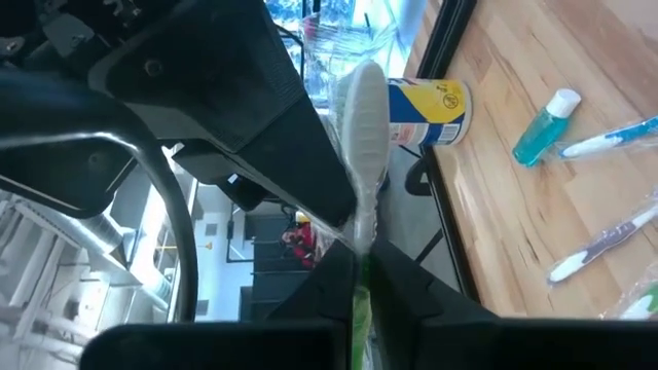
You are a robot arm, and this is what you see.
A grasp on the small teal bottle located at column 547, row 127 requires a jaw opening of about 3.2cm.
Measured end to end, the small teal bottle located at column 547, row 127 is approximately 9.1cm.
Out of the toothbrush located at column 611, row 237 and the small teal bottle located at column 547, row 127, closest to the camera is the toothbrush.
